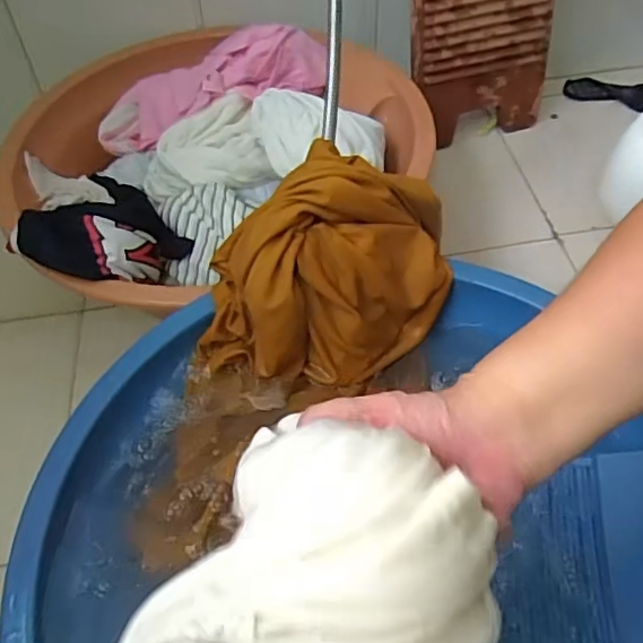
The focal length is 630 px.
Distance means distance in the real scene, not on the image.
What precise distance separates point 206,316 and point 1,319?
14.57 inches

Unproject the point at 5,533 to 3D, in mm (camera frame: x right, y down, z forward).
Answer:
(-303, 202, 620)

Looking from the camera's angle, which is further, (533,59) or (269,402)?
(533,59)

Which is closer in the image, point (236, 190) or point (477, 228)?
point (236, 190)

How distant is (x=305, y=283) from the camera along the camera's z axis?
1.720 feet

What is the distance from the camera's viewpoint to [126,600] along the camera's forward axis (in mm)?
444

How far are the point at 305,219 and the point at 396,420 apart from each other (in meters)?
0.277

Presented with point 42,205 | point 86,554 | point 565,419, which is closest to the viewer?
point 565,419

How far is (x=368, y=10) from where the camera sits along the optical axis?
94.7cm

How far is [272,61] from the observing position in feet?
2.480

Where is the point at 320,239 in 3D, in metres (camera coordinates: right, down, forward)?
(0.000, -0.070, 0.526)

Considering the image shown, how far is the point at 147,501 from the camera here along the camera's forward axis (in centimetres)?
49.5

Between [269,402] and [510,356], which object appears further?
[269,402]

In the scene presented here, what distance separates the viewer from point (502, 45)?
2.774ft

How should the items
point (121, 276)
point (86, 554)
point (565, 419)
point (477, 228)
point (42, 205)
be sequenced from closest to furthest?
point (565, 419), point (86, 554), point (121, 276), point (42, 205), point (477, 228)

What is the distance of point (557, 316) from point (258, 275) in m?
0.269

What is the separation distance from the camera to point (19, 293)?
2.640ft

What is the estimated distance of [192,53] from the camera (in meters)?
0.876

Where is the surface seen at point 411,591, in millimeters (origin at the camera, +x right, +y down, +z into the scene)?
(33, 97, 232)

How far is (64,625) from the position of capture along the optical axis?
0.425 meters

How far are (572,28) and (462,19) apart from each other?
0.370 m

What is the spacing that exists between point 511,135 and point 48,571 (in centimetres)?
82.2

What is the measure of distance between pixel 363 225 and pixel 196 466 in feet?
0.798
